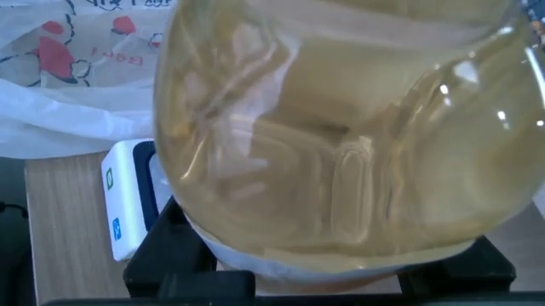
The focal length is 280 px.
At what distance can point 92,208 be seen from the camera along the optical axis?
0.247 m

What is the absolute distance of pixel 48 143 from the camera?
0.232 m

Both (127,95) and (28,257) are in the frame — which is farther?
(127,95)

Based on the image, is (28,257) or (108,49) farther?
(108,49)

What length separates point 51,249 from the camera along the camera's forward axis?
0.219m

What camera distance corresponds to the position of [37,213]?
0.224 m

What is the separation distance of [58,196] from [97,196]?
0.029 m

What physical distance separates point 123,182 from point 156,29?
22.9 cm

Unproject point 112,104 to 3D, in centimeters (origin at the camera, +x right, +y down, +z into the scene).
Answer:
(-16.8, -5.0, 29.3)

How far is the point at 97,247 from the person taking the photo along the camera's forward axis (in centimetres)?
23.7

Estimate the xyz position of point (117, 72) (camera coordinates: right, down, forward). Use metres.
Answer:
(-0.176, -0.091, 0.317)

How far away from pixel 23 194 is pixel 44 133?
5.5 cm

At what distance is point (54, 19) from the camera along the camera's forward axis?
0.290 metres

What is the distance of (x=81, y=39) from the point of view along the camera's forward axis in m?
0.304

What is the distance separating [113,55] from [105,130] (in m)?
0.127

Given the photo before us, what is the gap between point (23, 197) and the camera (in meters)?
0.230

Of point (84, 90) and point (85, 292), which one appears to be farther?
point (84, 90)

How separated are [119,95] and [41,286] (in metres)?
0.191

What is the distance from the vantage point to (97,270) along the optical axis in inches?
9.05

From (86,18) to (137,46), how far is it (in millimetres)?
57

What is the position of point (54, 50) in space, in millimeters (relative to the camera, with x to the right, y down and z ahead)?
(-222, -104, 283)
